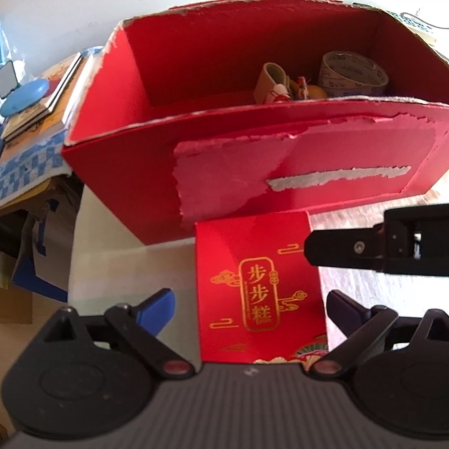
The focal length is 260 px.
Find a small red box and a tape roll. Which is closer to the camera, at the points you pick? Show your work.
Small red box: at (259, 296), depth ≈ 15.9 cm
Tape roll: at (336, 78), depth ≈ 22.7 cm
Depths: 15.9 < 22.7
Answer: small red box
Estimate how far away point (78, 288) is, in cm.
20.7
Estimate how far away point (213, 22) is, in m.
0.202
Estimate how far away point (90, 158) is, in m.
0.102
